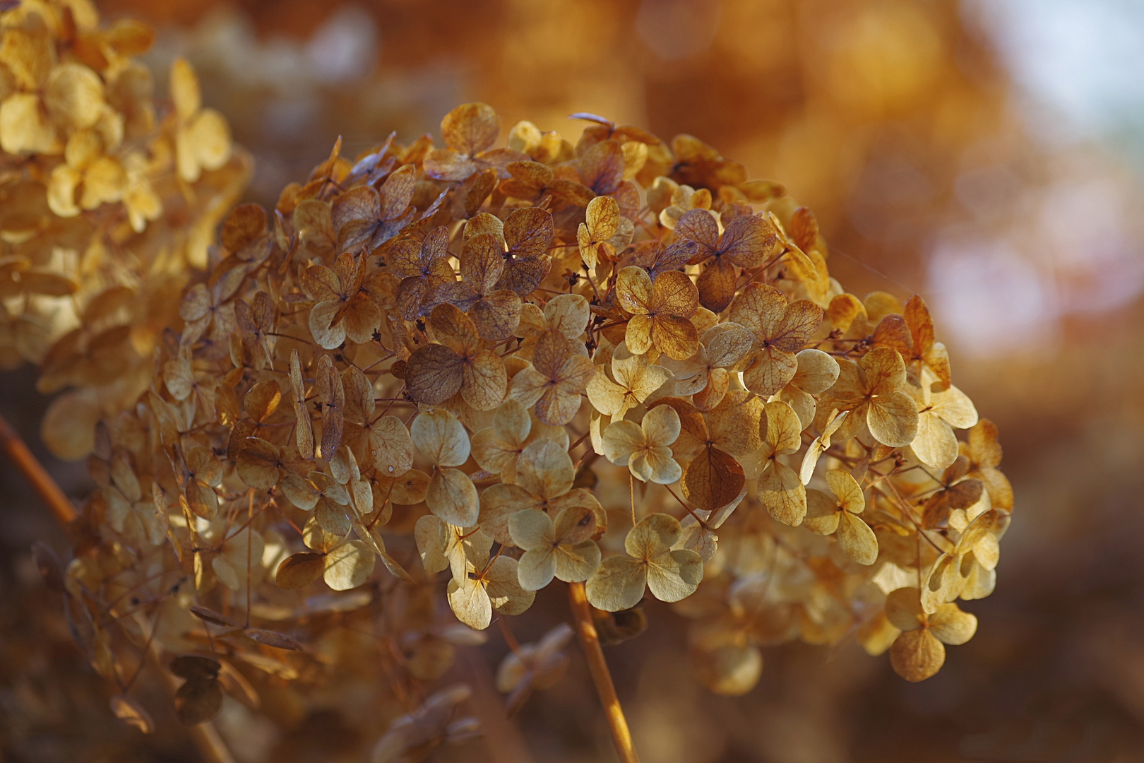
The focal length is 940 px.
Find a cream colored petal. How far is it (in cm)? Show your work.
Pixel: (819, 447)
Endpoints: (800, 478), (843, 412)
Size in the image = √((843 − 800)² + (478 − 412)²) = 79 px
Physical size ≈ 1.5 cm
Depth = focal length × physical size ÷ size in the image = 940 × 1.5 ÷ 79 = 17.8 cm
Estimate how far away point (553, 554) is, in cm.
17.0
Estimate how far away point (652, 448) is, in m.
0.17
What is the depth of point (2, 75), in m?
0.23
